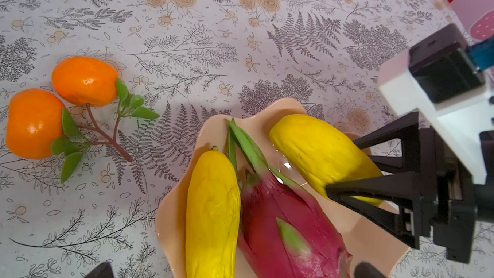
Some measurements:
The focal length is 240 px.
A sideways reach starts at the magenta dragon fruit located at (288, 241) and ends at the yellow fruit located at (213, 206). Which image direction is that, right or left?
left
If the gripper pulled the magenta dragon fruit located at (288, 241) sideways toward itself, which way would the magenta dragon fruit located at (288, 241) slide, right or left, from the camera's view?
left
